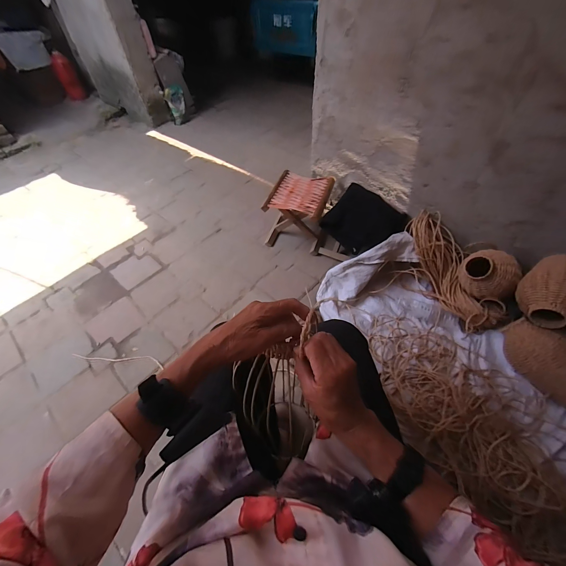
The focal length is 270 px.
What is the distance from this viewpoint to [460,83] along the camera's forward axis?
83.7cm

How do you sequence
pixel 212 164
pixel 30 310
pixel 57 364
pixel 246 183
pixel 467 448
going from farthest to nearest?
pixel 212 164
pixel 246 183
pixel 30 310
pixel 57 364
pixel 467 448

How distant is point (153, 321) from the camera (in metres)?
1.11

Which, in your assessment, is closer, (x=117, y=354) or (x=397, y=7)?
(x=397, y=7)

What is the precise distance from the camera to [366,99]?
103.8 cm

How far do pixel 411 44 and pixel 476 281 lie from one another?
80.7 centimetres

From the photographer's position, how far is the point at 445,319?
3.446 feet

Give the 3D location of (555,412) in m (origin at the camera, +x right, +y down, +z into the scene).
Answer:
(0.896, 0.424, 0.877)

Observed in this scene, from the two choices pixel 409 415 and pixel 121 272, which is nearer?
pixel 409 415

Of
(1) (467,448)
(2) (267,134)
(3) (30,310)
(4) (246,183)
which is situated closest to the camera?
(1) (467,448)

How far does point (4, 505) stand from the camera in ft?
0.72

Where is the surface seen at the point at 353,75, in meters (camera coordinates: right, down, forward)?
(0.267, -0.787, 1.012)

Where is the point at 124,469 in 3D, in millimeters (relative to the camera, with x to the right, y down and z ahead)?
(-148, 174, 249)

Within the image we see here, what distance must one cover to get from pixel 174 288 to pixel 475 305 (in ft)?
4.02

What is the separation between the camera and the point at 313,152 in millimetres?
1347

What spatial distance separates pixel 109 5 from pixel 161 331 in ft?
7.52

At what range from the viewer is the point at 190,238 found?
1.41 metres

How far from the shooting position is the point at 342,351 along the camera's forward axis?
1.134 ft

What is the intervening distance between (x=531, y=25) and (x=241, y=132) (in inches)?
76.39

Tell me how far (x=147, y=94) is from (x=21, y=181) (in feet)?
3.81

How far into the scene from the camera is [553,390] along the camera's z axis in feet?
2.76

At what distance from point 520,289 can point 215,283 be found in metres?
1.17
